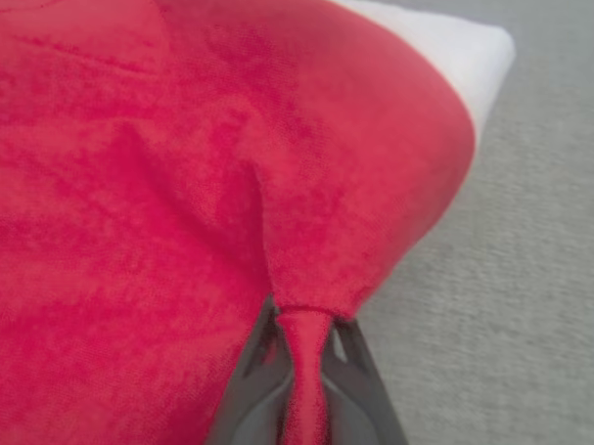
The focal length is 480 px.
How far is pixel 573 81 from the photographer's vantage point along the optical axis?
181 mm

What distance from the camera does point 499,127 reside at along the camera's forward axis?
16.4 centimetres

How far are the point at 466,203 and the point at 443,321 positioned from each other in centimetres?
3.9

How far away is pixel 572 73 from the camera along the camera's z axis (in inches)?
7.26

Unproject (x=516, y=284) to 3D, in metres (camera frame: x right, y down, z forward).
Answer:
(0.060, 0.017, 0.131)

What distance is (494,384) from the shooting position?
11.6 cm

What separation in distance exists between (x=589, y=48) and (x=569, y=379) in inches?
5.60

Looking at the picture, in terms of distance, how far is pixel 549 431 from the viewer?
0.364 feet

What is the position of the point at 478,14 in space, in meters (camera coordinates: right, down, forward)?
(0.074, -0.085, 0.205)

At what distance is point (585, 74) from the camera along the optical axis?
184 millimetres

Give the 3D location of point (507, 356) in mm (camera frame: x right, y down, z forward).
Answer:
(53, 34, 120)

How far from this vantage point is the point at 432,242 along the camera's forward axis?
0.449ft

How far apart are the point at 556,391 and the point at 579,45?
14.6cm

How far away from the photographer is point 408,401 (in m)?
0.113

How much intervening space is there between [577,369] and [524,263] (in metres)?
0.031

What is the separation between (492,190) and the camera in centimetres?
14.8
